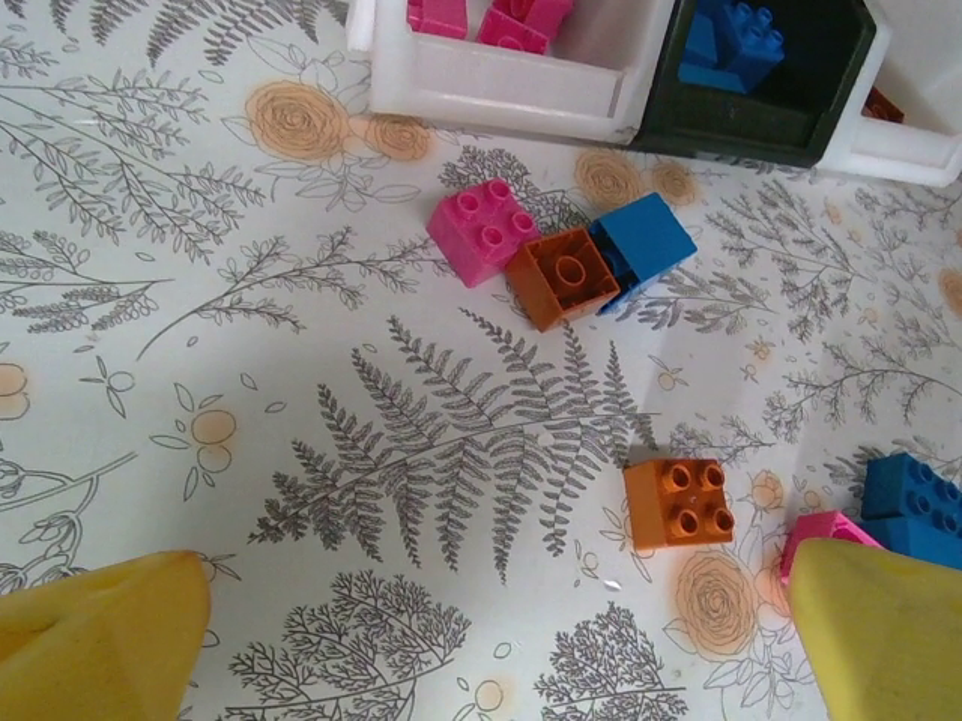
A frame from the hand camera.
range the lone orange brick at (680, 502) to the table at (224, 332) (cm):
17.1
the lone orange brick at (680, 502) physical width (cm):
3.6
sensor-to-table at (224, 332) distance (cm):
19.5
